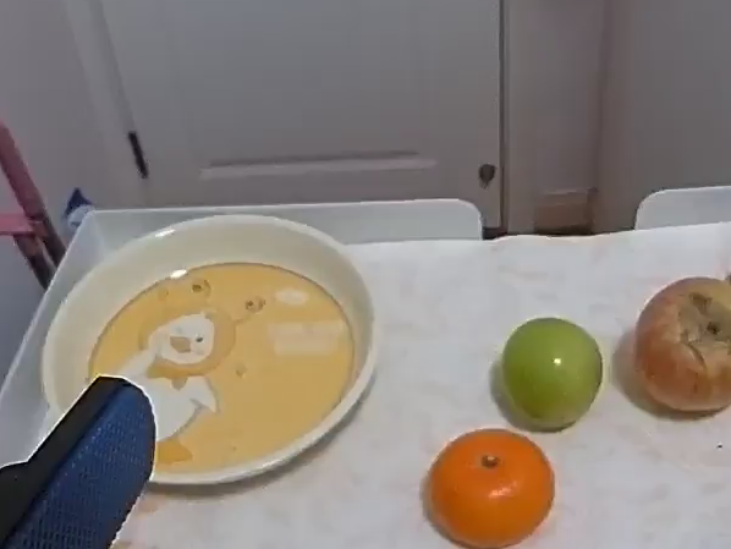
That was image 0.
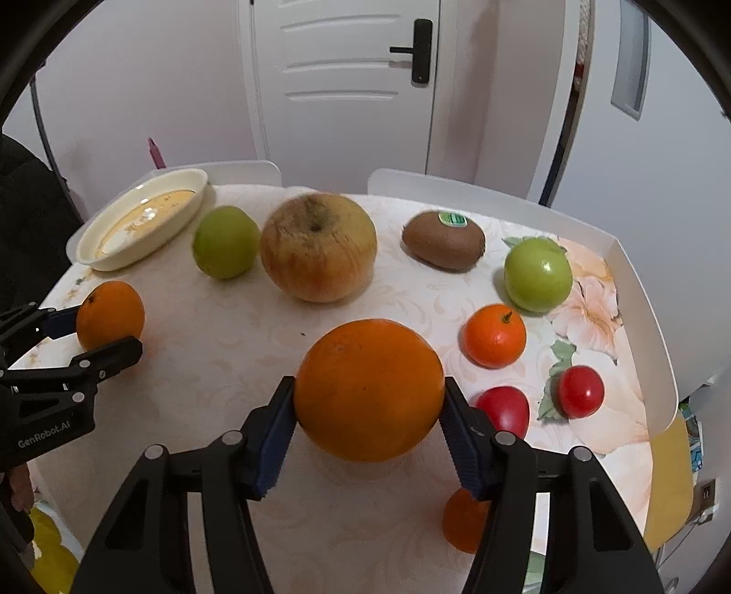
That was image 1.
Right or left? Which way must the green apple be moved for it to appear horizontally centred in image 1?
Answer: Left
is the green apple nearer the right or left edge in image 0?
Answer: Right
